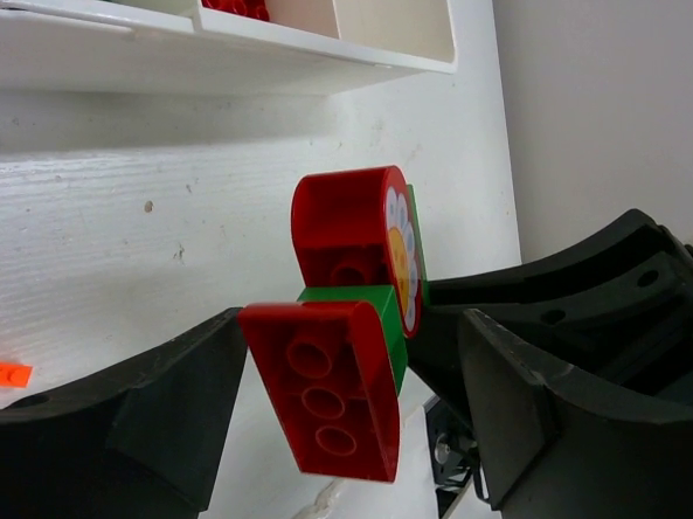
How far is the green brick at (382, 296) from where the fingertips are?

Around 1.6 centimetres.

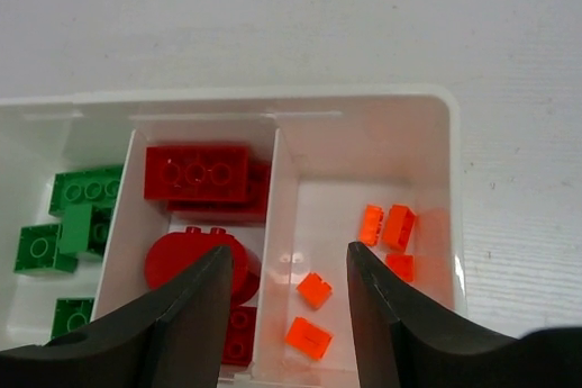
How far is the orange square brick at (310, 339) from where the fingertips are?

Around 11.6 centimetres.

